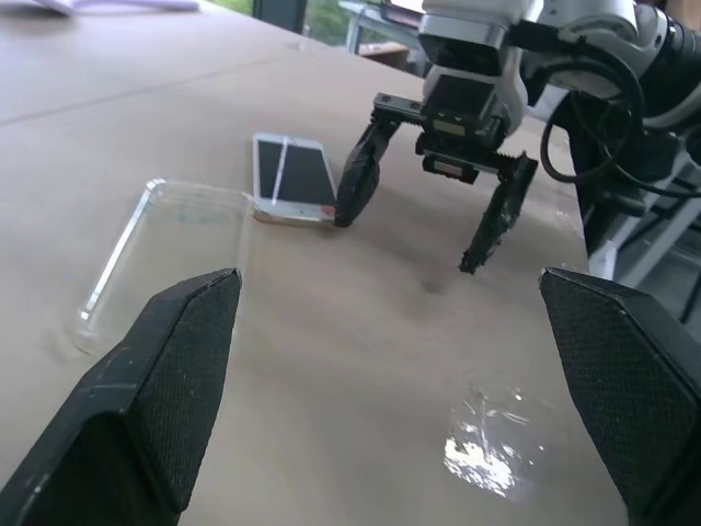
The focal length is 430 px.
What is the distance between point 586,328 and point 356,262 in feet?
0.556

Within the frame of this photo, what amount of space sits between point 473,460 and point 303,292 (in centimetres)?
10.7

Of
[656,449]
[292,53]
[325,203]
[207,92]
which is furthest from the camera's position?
[292,53]

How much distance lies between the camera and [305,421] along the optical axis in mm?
159

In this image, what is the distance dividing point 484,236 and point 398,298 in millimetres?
59

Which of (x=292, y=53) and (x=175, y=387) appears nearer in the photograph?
(x=175, y=387)

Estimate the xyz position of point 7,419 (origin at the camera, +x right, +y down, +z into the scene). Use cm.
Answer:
(-10.5, 4.8, 13.0)

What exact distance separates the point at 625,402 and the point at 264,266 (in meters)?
0.178

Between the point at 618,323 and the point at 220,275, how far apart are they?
0.075 meters

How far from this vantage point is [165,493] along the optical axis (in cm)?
6.4

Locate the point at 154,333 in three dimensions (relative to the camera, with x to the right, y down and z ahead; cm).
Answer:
(-3.0, 1.1, 6.6)

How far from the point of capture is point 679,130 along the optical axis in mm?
303

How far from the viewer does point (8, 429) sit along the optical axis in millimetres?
128

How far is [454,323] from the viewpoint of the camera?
224 mm

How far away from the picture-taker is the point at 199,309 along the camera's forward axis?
3.02 inches

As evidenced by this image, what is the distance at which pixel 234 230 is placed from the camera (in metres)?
0.241

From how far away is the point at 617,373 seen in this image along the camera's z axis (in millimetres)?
72

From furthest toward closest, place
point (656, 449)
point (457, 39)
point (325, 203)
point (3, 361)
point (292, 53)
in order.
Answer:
1. point (292, 53)
2. point (325, 203)
3. point (457, 39)
4. point (3, 361)
5. point (656, 449)

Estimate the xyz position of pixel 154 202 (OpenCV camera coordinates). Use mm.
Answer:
(-110, -34, 240)

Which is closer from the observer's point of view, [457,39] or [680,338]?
[680,338]

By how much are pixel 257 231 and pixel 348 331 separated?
0.276ft

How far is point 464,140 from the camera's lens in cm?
25.6

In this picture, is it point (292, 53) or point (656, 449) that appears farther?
point (292, 53)
